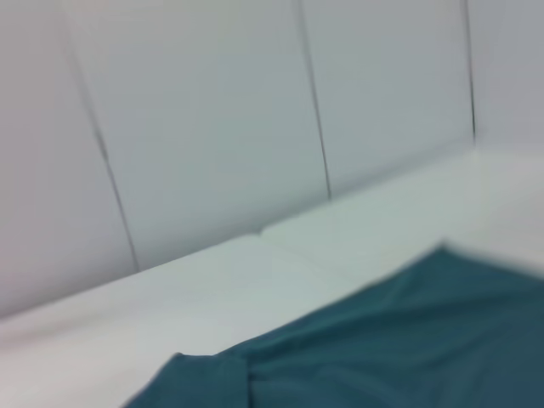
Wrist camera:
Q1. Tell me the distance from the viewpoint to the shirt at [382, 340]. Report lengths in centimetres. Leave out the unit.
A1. 52.7

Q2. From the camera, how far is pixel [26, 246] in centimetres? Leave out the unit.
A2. 86.8

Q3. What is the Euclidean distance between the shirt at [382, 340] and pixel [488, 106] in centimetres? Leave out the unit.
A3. 83.8

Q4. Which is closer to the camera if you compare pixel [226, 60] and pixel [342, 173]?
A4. pixel [226, 60]

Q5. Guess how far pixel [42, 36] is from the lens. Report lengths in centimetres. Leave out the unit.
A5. 80.6

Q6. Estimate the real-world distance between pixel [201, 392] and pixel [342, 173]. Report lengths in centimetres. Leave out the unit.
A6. 71.7

